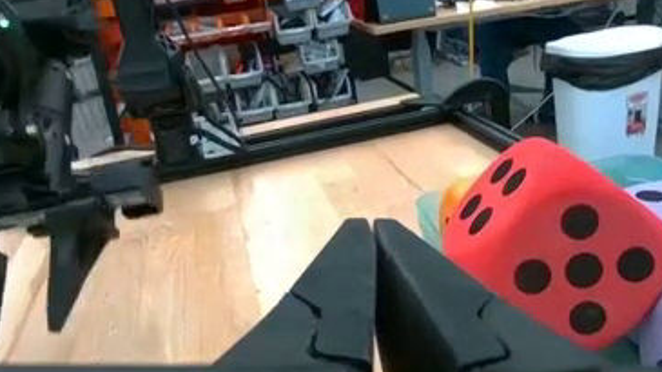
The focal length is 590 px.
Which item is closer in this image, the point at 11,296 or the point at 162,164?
the point at 11,296

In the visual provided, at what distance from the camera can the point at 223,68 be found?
7.422 ft

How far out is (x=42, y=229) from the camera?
422mm

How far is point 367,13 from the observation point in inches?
87.56

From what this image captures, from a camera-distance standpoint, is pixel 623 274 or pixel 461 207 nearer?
pixel 623 274

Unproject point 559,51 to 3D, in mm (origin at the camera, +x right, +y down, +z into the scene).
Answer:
(827, -488, 2122)

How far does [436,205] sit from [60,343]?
29.7 cm

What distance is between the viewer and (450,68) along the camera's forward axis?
3264 mm

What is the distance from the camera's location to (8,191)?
37.8 centimetres

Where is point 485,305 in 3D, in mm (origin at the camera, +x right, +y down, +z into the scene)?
(18, 14, 72)

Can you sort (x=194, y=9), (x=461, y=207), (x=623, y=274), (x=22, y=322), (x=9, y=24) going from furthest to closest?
(x=194, y=9) → (x=22, y=322) → (x=9, y=24) → (x=461, y=207) → (x=623, y=274)

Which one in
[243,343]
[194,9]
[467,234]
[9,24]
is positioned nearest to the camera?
[243,343]

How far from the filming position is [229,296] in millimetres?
473

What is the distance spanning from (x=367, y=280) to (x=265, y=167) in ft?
2.156

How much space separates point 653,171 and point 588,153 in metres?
1.929

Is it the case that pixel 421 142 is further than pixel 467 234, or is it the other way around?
pixel 421 142

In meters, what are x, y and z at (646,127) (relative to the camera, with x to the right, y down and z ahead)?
(1.173, -0.218, 2.205)

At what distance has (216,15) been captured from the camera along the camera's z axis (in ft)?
7.063

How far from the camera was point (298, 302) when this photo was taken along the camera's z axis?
7.3 cm

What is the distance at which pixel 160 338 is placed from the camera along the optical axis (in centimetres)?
43.3

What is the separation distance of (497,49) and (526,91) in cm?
49.6

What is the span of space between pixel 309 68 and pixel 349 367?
89.19 inches

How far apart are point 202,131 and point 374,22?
62.21 inches
